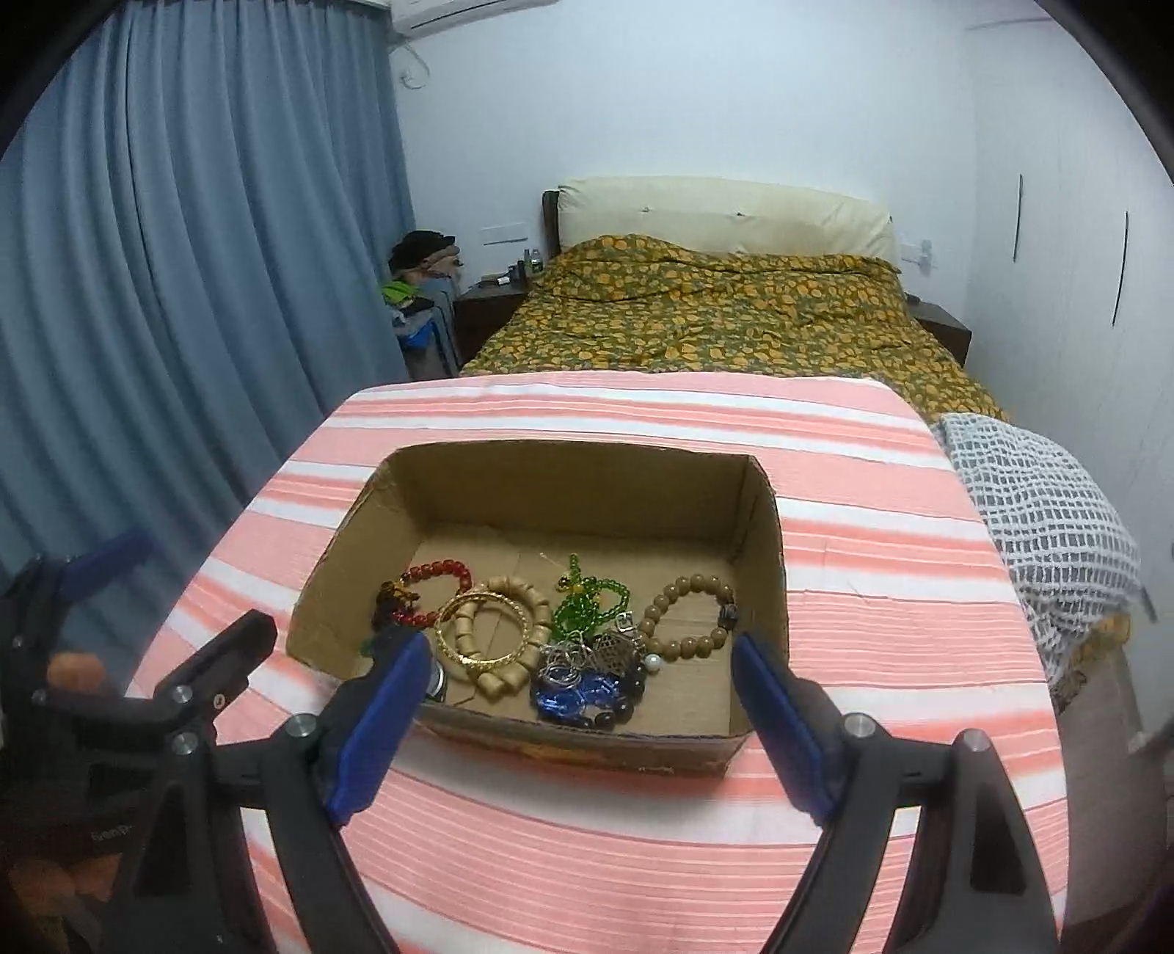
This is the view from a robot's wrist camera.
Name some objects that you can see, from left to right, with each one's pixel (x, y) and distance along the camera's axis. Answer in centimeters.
- red bead bracelet: [395, 602]; 33.4 cm
- dark wooden nightstand: [480, 311]; 216.3 cm
- green bead bracelet: [580, 613]; 31.8 cm
- cardboard box: [643, 519]; 36.1 cm
- bed: [657, 274]; 171.3 cm
- brown bead bracelet: [702, 647]; 29.0 cm
- bed: [902, 602]; 29.4 cm

